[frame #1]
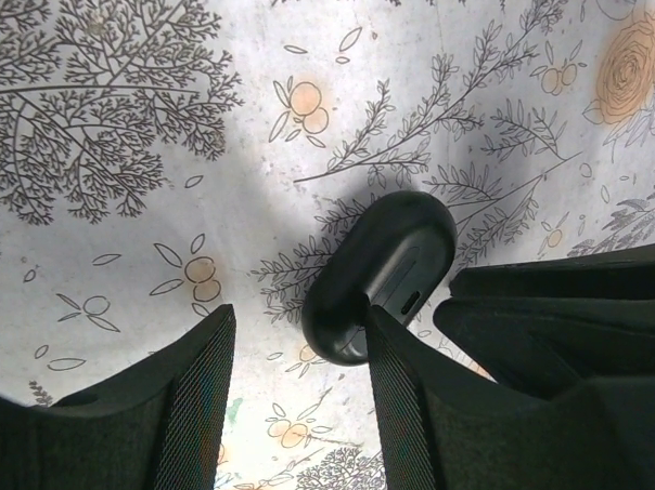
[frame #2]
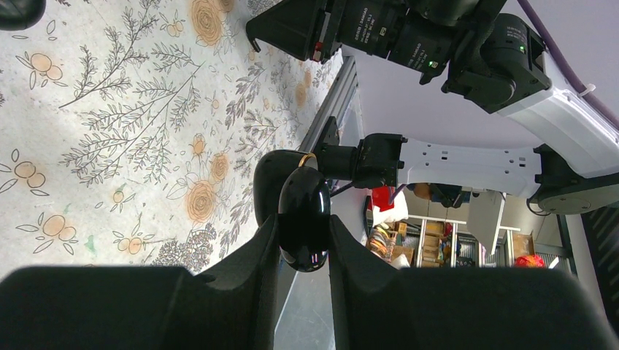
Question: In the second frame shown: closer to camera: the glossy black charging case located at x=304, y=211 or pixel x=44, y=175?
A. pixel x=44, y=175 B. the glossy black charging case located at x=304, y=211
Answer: B

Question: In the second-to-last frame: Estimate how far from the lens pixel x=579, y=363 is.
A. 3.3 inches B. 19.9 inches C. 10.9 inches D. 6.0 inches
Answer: D

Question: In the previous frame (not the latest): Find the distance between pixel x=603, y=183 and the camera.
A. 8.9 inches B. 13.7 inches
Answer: A

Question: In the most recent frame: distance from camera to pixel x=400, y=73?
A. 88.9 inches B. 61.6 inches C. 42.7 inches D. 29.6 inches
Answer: D

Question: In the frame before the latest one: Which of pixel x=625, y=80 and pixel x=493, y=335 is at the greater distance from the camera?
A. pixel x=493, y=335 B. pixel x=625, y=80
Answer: B

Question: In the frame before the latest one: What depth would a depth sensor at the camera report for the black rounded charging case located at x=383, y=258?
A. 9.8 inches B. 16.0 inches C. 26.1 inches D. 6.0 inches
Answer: D

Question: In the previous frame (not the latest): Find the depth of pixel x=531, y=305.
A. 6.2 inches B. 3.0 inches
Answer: A

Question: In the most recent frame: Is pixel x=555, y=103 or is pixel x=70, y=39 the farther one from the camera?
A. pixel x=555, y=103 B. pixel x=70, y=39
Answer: A

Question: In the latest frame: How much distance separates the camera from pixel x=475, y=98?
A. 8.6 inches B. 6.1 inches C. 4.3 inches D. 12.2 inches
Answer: D

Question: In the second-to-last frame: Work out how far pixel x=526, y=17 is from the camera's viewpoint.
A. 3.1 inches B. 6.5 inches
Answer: B

